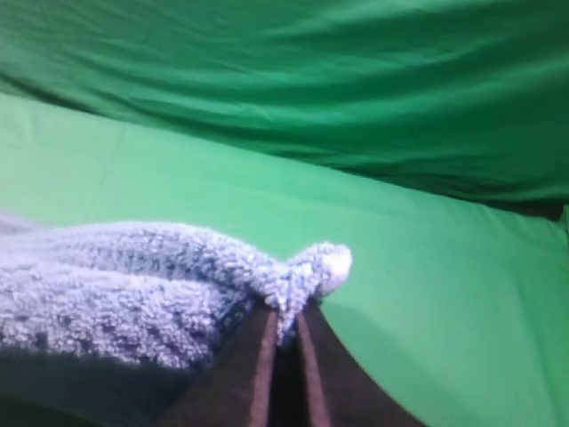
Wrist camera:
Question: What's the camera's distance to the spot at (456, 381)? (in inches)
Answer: 17 inches

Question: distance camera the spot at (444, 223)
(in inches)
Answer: 20 inches

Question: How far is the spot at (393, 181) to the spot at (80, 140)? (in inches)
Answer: 15 inches

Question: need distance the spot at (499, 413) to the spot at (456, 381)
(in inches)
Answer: 2 inches

